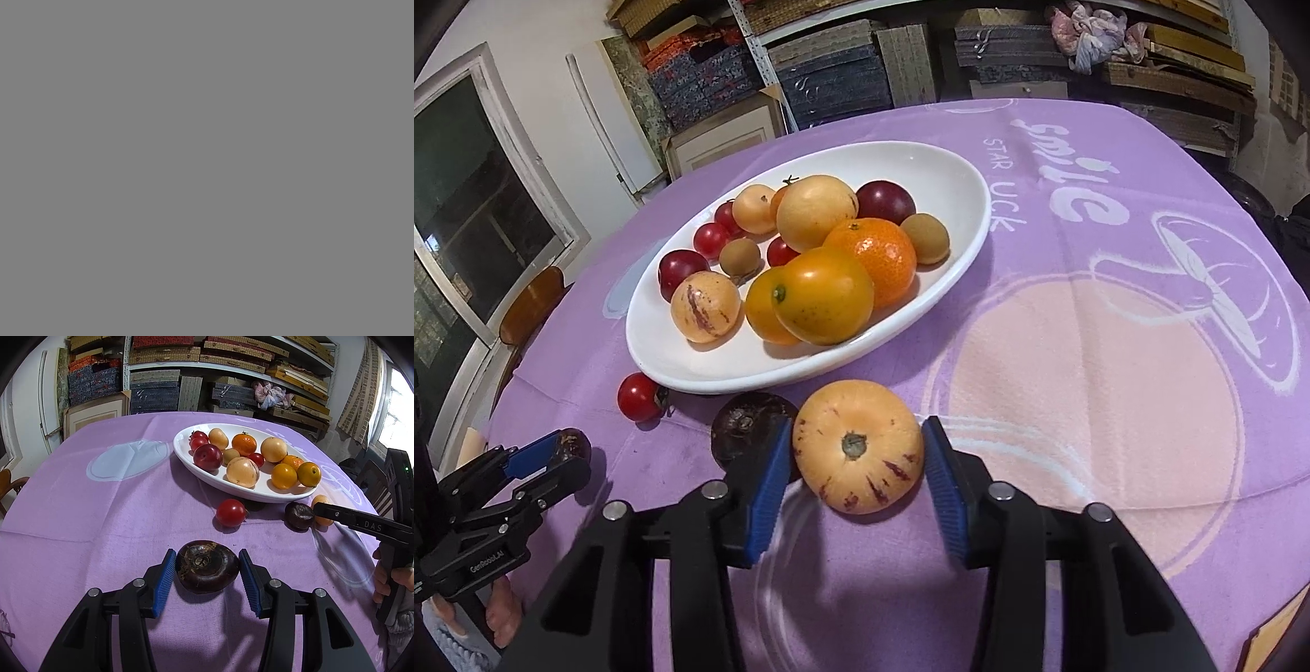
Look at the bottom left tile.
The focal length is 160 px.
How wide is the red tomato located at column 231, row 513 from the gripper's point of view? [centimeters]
3.2 cm
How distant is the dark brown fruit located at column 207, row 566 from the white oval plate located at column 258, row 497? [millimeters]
100 mm
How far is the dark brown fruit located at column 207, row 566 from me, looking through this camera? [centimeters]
10.9 cm
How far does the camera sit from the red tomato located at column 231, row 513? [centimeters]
16.0 cm
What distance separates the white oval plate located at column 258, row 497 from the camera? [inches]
6.7 in
